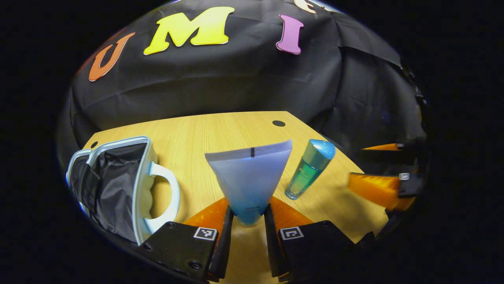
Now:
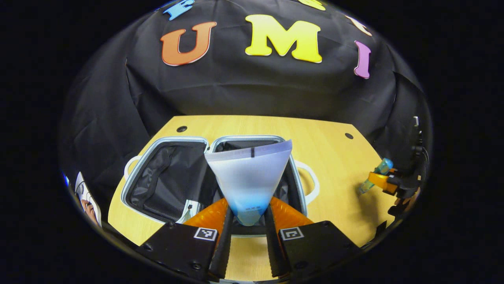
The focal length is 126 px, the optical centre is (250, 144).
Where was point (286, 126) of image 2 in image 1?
[189, 125]
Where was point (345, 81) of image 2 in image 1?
[264, 58]
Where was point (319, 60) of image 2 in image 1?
[225, 41]
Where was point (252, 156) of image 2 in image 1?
moved
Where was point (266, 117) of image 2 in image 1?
[168, 119]
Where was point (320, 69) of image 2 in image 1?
[226, 50]
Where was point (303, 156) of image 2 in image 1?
[189, 161]
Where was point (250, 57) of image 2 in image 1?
[148, 57]
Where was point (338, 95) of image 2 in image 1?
[258, 77]
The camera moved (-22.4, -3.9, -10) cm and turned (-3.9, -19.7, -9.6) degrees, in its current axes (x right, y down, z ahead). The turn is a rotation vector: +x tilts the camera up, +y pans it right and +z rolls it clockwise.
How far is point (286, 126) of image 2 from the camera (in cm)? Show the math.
Match in image 1: (189, 125)
Lens distortion: too large to triangulate
Estimated depth ≈ 53.9 cm
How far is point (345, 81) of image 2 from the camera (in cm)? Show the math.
Match in image 1: (264, 58)
Lens distortion: too large to triangulate
Estimated depth ≈ 43.0 cm
